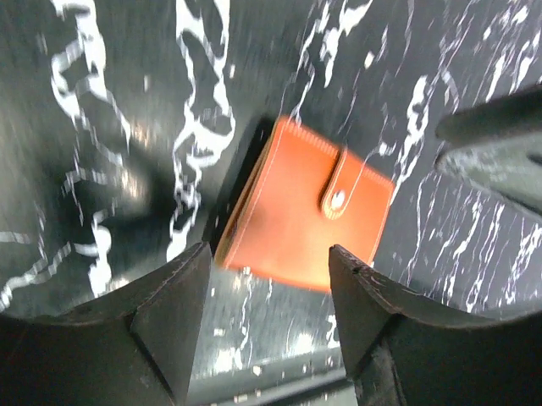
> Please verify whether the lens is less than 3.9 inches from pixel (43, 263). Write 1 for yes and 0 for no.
0
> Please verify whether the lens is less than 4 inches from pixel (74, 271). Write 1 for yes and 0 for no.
0
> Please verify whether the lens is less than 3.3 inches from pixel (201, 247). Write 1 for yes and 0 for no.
0
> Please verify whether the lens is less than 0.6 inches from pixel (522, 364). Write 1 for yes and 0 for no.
0
